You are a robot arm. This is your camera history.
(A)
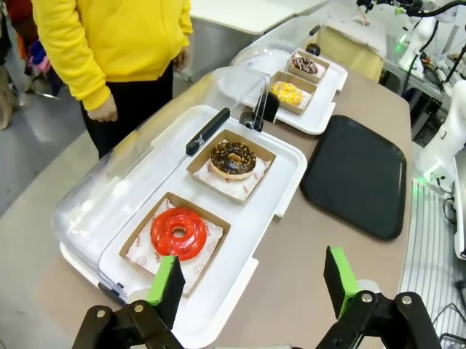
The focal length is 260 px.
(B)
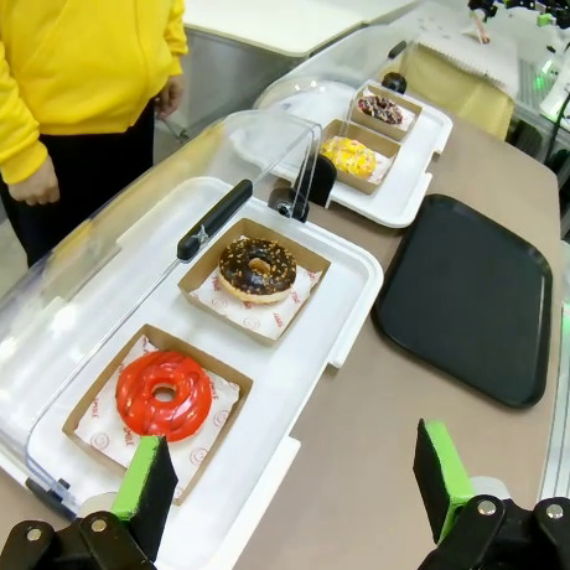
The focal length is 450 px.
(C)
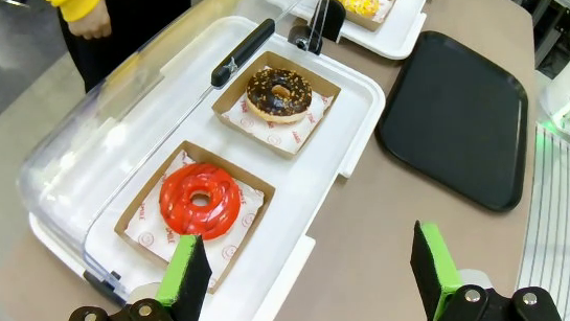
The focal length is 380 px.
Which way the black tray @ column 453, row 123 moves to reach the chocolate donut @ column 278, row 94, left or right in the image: left.
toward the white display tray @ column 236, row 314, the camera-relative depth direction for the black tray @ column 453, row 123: closer
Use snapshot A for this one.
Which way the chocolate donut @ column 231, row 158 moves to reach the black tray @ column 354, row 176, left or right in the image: right.
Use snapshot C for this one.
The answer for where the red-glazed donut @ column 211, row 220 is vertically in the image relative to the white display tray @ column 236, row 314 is up.
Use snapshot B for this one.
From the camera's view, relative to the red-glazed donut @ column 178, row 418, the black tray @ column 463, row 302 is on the right.
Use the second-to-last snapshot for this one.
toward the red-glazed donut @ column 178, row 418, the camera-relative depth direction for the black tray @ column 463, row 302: closer
